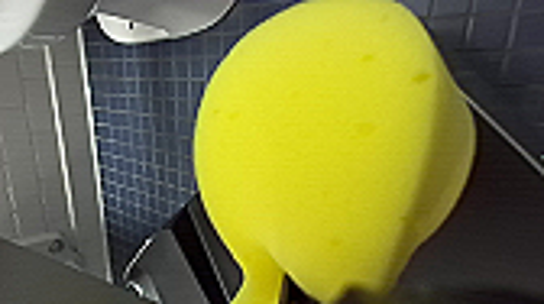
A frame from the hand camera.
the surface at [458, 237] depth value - 23.2 centimetres
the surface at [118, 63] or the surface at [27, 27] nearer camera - the surface at [27, 27]
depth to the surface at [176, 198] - 84.9 centimetres
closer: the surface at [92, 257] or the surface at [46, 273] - the surface at [46, 273]
